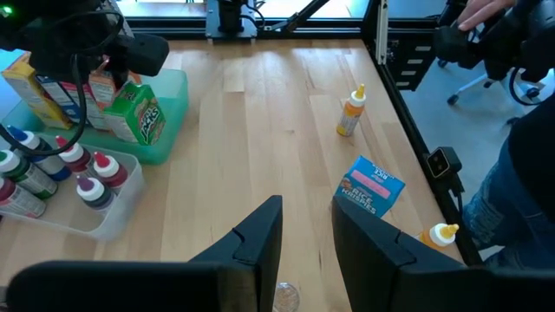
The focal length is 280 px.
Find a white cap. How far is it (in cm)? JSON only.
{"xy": [10, 163], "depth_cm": 37.9}
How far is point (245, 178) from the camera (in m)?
0.498
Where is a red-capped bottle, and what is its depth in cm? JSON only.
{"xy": [110, 170], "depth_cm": 38.4}
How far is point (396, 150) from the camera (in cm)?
56.1
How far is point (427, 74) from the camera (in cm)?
201.1
